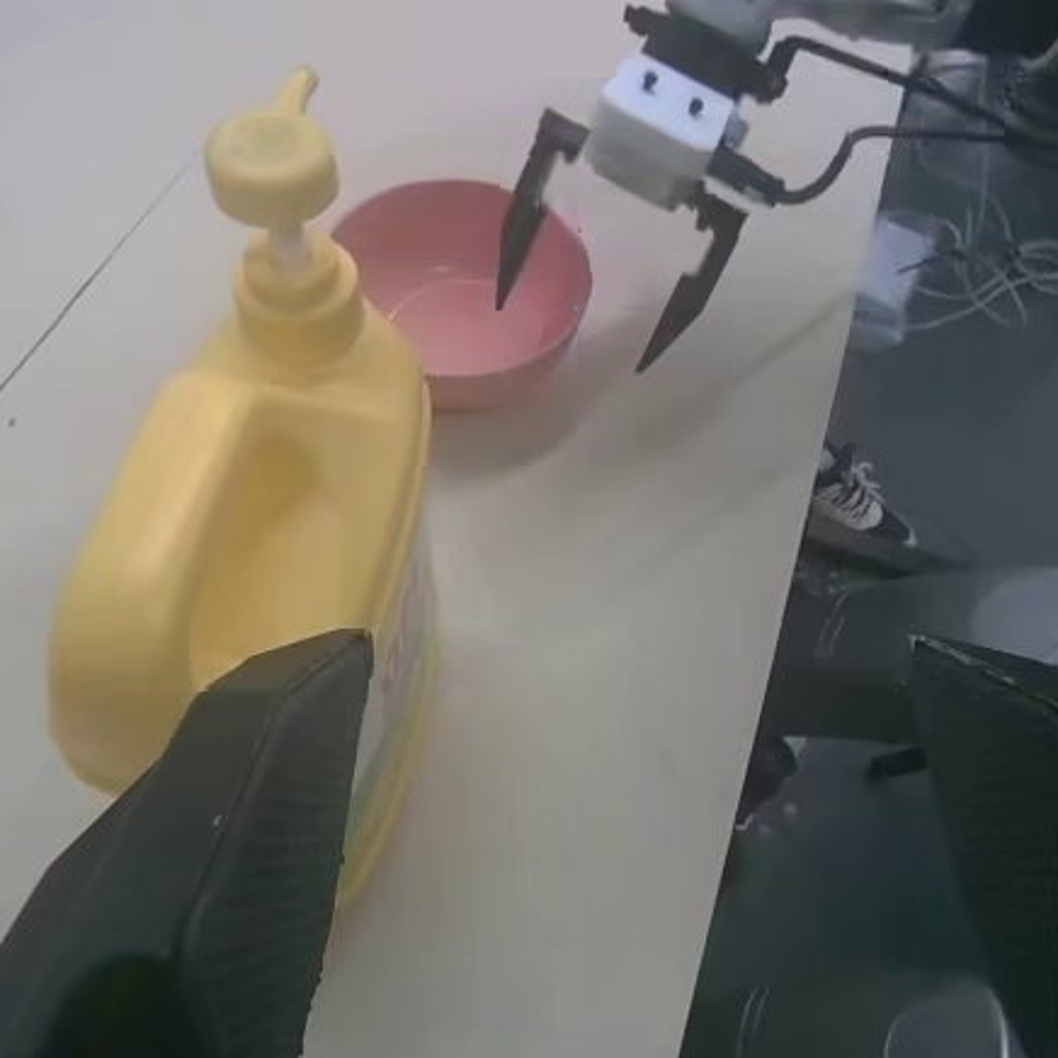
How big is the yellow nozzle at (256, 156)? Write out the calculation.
True span ≈ 2.6 cm
Endpoints: (206, 168), (327, 141)
Apparent span = sqrt((327 - 206)^2 + (168 - 141)^2) = 124 px
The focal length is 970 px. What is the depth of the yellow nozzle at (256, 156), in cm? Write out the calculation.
Depth = focal length * true span / apparent span = 970 * 2.6 / 124 = 20.3 cm
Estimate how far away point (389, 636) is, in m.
0.269
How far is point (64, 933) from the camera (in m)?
0.058
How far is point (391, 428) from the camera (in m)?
0.251
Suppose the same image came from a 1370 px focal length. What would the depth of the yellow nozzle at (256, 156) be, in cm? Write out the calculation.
Depth = focal length * true span / apparent span = 1370 * 2.6 / 124 = 28.7 cm
